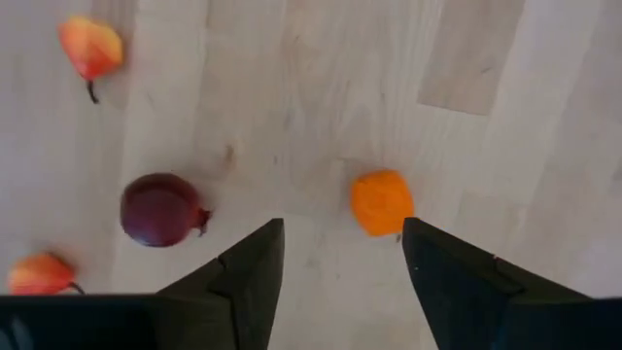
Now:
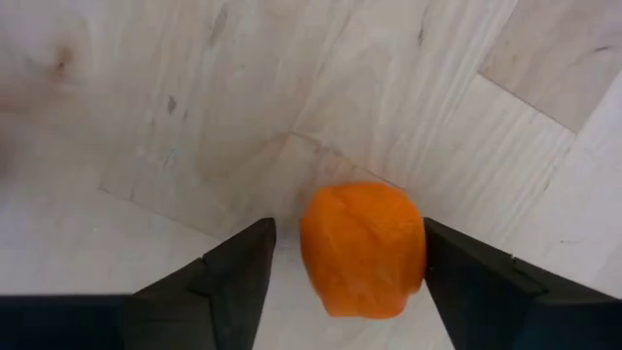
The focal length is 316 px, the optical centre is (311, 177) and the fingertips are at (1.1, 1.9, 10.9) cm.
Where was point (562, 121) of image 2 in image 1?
[475, 112]
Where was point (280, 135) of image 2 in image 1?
[327, 160]
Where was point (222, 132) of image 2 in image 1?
[299, 166]
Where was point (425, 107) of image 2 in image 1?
[395, 129]
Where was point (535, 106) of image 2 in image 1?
[456, 109]
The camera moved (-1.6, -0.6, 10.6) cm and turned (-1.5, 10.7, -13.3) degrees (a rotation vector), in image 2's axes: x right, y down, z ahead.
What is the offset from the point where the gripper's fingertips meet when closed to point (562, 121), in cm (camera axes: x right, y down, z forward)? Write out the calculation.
Same point in image 1: (475, 112)
Lens distortion: small
Corrected for the turn = (475, 112) rotated by (1.5, -10.7, 13.3) degrees = (417, 139)
Parallax in x = 417 - 562 = -145 px
Pixels from centre = 417 - 311 = 106 px
Depth = (focal length * move right - pixels from centre * move ahead) / parallax = (316 * (-1.6) - 106 * 10.6) / (-145) = (-505.6 - 1123.6) / (-145) = -1629.2 / (-145) = 11.2 cm
Right of the camera = (x - centre x) * depth / focal length = (562 - 311) * 11.2 / 316 = 8.9 cm
Down from the camera = (y - centre y) * depth / focal length = (121 - 177) * 11.2 / 316 = -2.0 cm
From the fingertips = (right, down, depth) - fingertips = (8.9, -2.0, 11.2) - (1.1, 1.9, 10.9) = (7.8, -3.9, 0.3) cm
Between the fingers? no
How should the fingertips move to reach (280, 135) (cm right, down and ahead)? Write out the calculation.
Same point in image 1: (327, 160)
Lens distortion: small, but there's too little parallax to triangulate reliably
Depth by eye: about 10.0 cm
Right of the camera = (x - centre x) * depth / focal length = (280 - 311) * 10.0 / 316 = -1.0 cm
Down from the camera = (y - centre y) * depth / focal length = (135 - 177) * 10.0 / 316 = -1.3 cm
From the fingertips = (right, down, depth) - fingertips = (-1.0, -1.3, 10.0) - (1.1, 1.9, 10.9) = (-2.1, -3.2, -0.9) cm
Between the fingers? no
